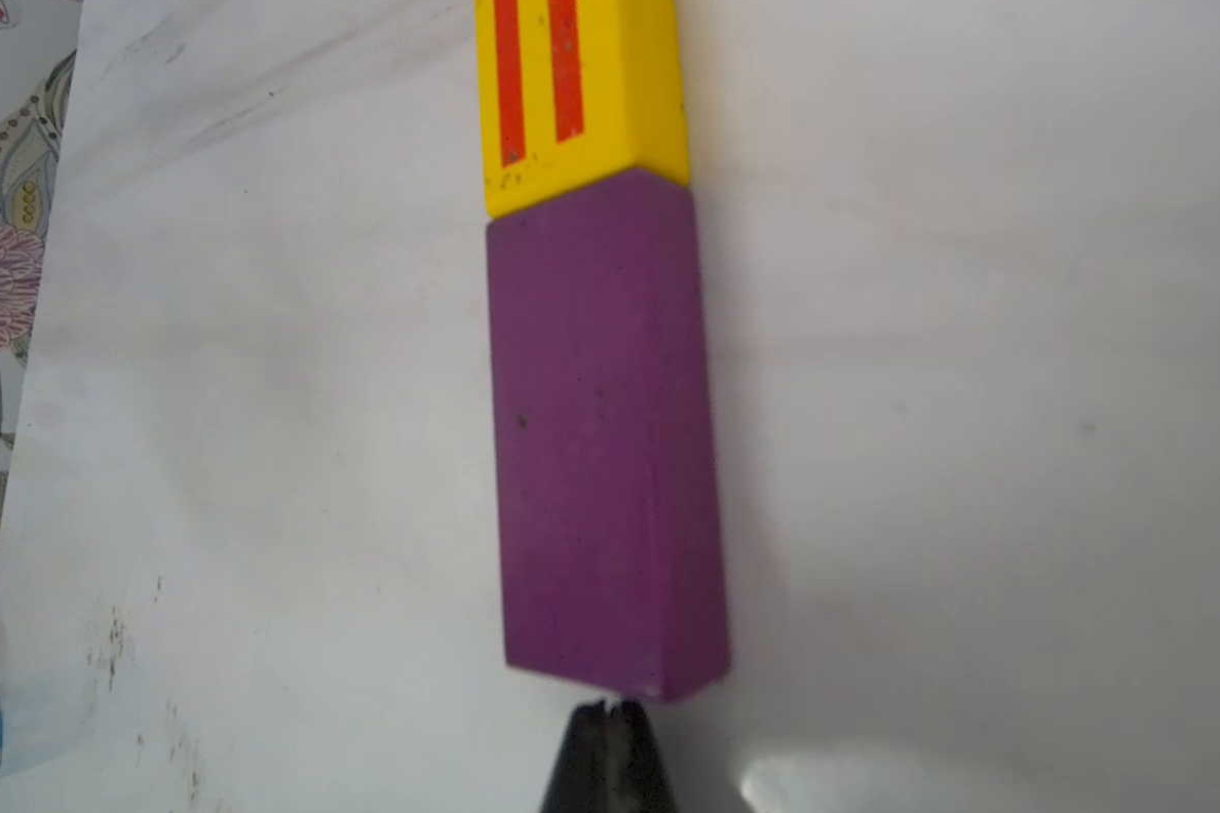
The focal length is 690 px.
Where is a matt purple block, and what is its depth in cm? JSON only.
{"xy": [616, 615], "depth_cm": 8.0}
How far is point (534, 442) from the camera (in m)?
0.090
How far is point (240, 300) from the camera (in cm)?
18.2
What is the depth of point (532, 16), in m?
0.094
